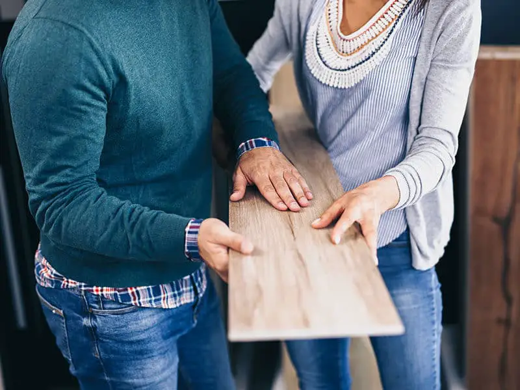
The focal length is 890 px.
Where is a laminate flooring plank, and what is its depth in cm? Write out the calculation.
Pixel: (304, 260)
Edges: (277, 122), (318, 337)
Apparent span = √((318 - 277)² + (337 - 122)²) = 219 px
Real span ≈ 32.1 cm
Distance from the camera = focal length × real span / apparent span = 890 × 32.1 / 219 = 130.5 cm
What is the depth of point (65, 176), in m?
1.411
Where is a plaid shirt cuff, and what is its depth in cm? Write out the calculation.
Pixel: (192, 240)
Edges: (192, 260), (193, 218)
Apparent span = √((193 - 192)² + (260 - 218)²) = 42 px
Real span ≈ 6.8 cm
Distance from the camera = focal length × real span / apparent span = 890 × 6.8 / 42 = 144.1 cm
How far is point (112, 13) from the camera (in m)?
1.434
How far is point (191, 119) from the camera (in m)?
1.608
